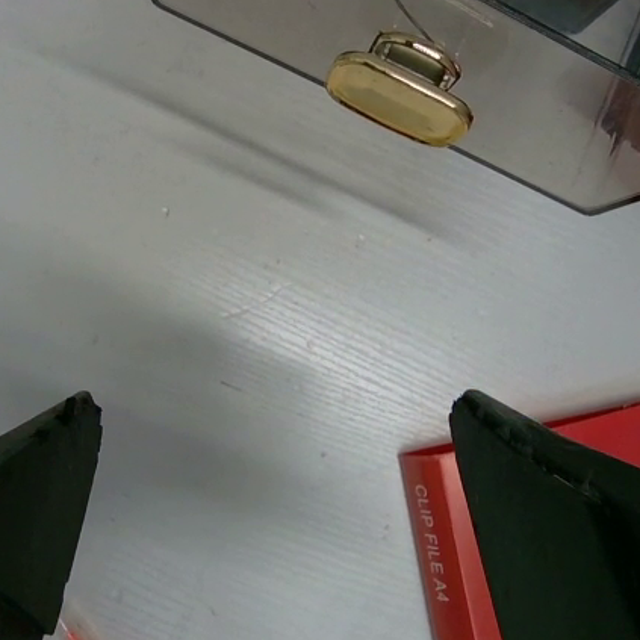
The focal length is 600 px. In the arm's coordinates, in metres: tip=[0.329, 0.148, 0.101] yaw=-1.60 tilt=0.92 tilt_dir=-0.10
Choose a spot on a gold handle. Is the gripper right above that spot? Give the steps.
Gold handle: at (398, 82)
Where the gripper would land: (249, 384)
Error right in the image ≈ 0.030 m
Error up in the image ≈ 0.078 m
Image right, in the arm's axes = (cos(yaw), sin(yaw)) = (cos(-1.60), sin(-1.60)) = (-0.029, -1.000)
Image up, in the arm's axes = (-sin(yaw), cos(yaw)) = (1.000, -0.029)
Move = error right × image right + error up × image up = 0.030 × (-0.029, -1.000) + 0.078 × (1.000, -0.029) = (0.077, -0.032) m
Target = tip + move = (0.329, 0.148) + (0.077, -0.032) = (0.406, 0.116) m
Length of the move = √(0.077² + (-0.032)²) = 0.083 m
Lined up (within 0.02 m)? 0.083 ≥ 0.02, so no
